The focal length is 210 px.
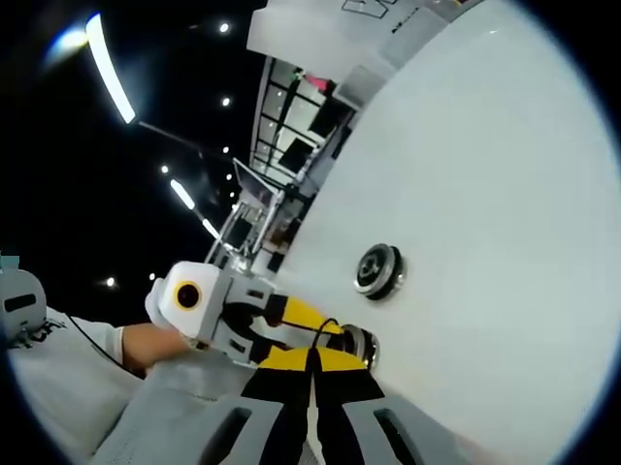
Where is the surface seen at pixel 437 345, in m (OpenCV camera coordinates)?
(0.065, 0.051, 0.084)

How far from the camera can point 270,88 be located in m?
2.865

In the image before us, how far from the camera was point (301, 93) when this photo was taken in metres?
2.840

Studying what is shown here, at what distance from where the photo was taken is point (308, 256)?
40.3 cm

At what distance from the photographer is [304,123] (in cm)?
351.4

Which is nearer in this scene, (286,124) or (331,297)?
(331,297)

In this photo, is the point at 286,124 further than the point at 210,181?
Yes

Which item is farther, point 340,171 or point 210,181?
point 210,181

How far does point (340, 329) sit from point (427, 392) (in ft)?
0.246

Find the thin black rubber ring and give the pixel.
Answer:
[330,325]

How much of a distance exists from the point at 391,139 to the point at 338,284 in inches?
10.57

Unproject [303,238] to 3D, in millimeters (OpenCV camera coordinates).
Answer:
(-26, -22, 540)

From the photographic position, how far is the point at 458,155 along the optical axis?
0.428ft

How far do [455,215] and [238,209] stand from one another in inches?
225.82

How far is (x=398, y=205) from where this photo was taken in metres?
0.191

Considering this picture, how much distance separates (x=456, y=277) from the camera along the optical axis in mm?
94

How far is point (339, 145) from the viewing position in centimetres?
206.4

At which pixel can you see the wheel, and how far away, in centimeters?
(378,270), 13.7 centimeters

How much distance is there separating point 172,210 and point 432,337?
4208mm
